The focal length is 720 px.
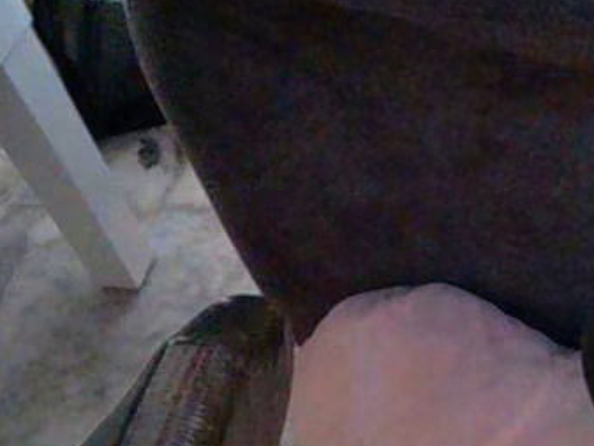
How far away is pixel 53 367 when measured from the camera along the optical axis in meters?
0.782

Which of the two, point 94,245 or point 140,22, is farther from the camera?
point 94,245

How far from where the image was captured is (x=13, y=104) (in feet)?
2.004

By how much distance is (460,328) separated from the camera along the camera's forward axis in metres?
0.344

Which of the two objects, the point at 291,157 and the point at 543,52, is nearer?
the point at 543,52

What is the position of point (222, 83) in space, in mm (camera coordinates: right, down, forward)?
(-29, -56, 299)

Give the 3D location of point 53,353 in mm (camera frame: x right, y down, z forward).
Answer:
(-257, 141, 793)

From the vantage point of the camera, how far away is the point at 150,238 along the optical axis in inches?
34.02

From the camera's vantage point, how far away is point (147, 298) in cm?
81.4

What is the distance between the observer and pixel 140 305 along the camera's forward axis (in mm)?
811

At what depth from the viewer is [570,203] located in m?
0.300

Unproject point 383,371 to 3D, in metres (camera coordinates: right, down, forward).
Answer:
(0.042, 0.073, 0.345)

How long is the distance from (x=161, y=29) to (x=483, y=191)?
0.147m

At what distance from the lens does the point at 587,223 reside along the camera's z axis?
0.306 metres

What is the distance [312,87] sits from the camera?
28.7 centimetres

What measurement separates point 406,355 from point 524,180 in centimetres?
10.5

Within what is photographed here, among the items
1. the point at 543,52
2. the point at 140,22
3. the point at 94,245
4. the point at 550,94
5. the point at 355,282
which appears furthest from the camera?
the point at 94,245

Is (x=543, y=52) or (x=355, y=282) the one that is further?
(x=355, y=282)

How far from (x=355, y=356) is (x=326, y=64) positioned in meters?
0.149

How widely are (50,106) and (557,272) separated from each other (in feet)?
1.518

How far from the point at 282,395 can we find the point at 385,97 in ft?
0.648

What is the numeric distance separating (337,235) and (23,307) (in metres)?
0.583

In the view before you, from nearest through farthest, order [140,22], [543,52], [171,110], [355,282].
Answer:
[543,52] < [140,22] < [171,110] < [355,282]
